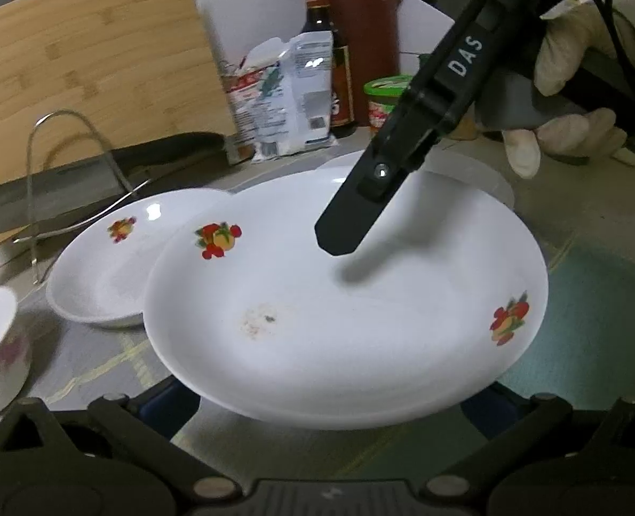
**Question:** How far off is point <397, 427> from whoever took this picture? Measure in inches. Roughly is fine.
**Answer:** It's roughly 7 inches from the lens.

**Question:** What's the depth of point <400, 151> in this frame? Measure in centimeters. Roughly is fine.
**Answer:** That's 13 centimeters.

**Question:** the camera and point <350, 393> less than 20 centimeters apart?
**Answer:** Yep.

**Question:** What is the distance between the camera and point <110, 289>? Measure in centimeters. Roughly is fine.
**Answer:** It's roughly 30 centimeters from the lens.

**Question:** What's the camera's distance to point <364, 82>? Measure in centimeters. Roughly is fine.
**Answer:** Around 53 centimeters.

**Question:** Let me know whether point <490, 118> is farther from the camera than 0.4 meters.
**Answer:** Nope.

